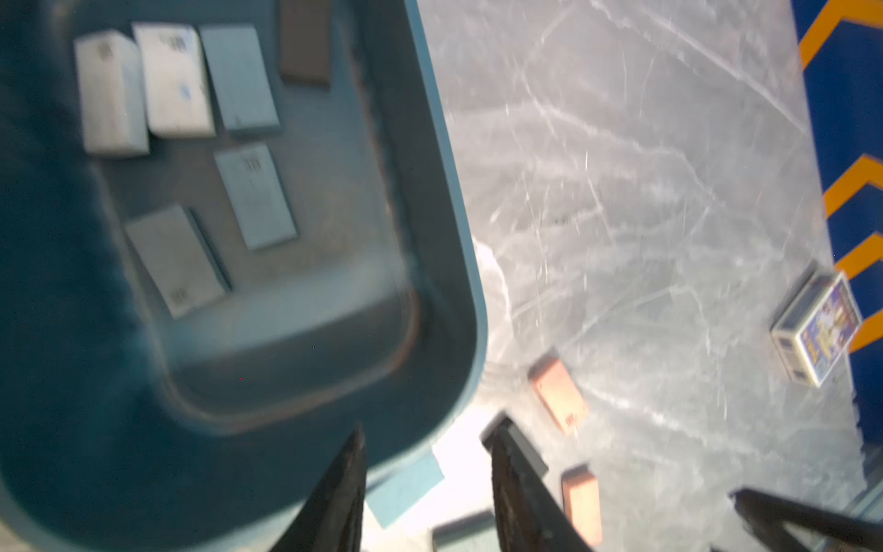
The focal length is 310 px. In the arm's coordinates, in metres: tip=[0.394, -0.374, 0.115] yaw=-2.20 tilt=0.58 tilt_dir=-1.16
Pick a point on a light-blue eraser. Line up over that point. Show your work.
Light-blue eraser: at (231, 44)
Going straight down, the gripper lands at: (385, 368)
Error right in the picture ≈ -0.076 m
Error up in the picture ≈ 0.155 m
Picture right, in the arm's axes = (cos(yaw), sin(yaw)) = (cos(-2.20), sin(-2.20)) = (-0.589, -0.808)
Picture up, in the arm's axes = (-sin(yaw), cos(yaw)) = (0.808, -0.589)
Move = error right · picture right + error up · picture up = -0.076 · (-0.589, -0.808) + 0.155 · (0.808, -0.589) = (0.170, -0.030) m
New position = tip + move = (0.394, -0.374) + (0.170, -0.030) = (0.564, -0.404) m
Distance to move = √(0.170² + (-0.030)²) = 0.173 m
Already lined up (within 0.02 m)? 0.173 ≥ 0.02, so no
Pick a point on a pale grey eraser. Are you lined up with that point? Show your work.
Pale grey eraser: at (163, 234)
Going straight down, the gripper lands at: (385, 368)
Error right in the picture ≈ -0.102 m
Error up in the picture ≈ 0.068 m
Picture right, in the arm's axes = (cos(yaw), sin(yaw)) = (cos(-2.20), sin(-2.20)) = (-0.589, -0.808)
Picture up, in the arm's axes = (-sin(yaw), cos(yaw)) = (0.808, -0.589)
Move = error right · picture right + error up · picture up = -0.102 · (-0.589, -0.808) + 0.068 · (0.808, -0.589) = (0.115, 0.042) m
New position = tip + move = (0.394, -0.374) + (0.115, 0.042) = (0.509, -0.332) m
Distance to move = √(0.115² + 0.042²) = 0.122 m
Lined up (within 0.02 m)? 0.122 ≥ 0.02, so no
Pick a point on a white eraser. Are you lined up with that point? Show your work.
White eraser: at (106, 52)
Going straight down, the gripper lands at: (385, 368)
Error right in the picture ≈ -0.122 m
Error up in the picture ≈ 0.140 m
Picture right, in the arm's axes = (cos(yaw), sin(yaw)) = (cos(-2.20), sin(-2.20)) = (-0.589, -0.808)
Picture up, in the arm's axes = (-sin(yaw), cos(yaw)) = (0.808, -0.589)
Move = error right · picture right + error up · picture up = -0.122 · (-0.589, -0.808) + 0.140 · (0.808, -0.589) = (0.185, 0.016) m
New position = tip + move = (0.394, -0.374) + (0.185, 0.016) = (0.579, -0.358) m
Distance to move = √(0.185² + 0.016²) = 0.186 m
Lined up (within 0.02 m)? 0.186 ≥ 0.02, so no
